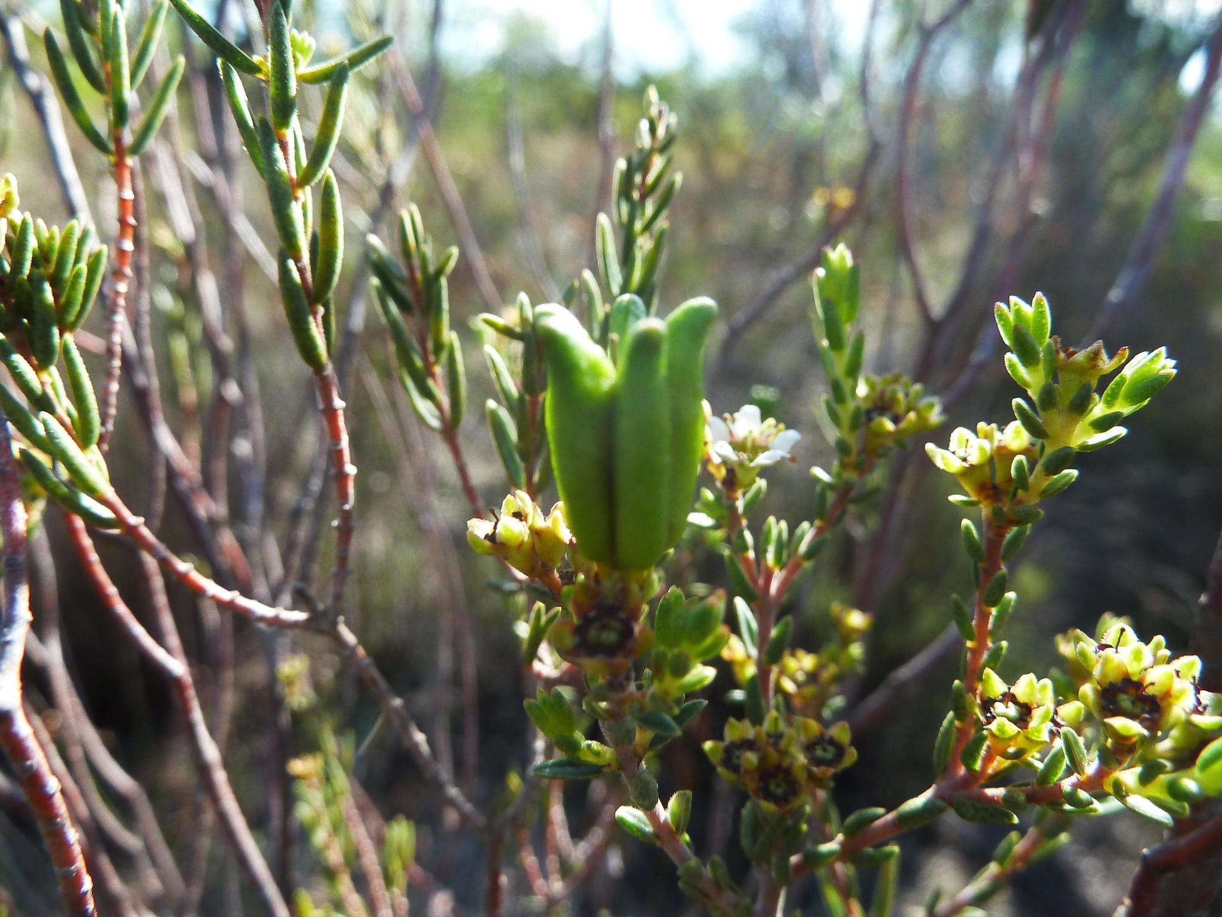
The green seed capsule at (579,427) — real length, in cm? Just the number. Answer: 1.3
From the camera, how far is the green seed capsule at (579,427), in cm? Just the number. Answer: 5.0
